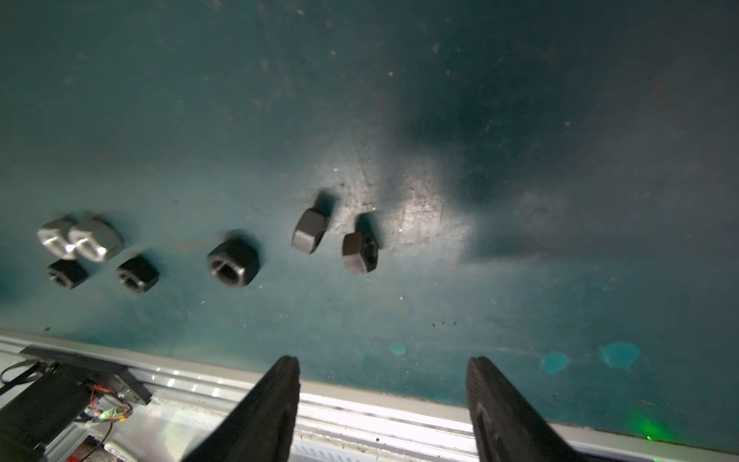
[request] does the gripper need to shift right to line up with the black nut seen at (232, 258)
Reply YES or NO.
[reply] NO.
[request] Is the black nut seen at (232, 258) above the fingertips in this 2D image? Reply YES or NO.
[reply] YES.
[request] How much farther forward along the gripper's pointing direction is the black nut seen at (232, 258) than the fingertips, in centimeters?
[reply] 5.5
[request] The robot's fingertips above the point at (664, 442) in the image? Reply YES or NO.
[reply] YES.
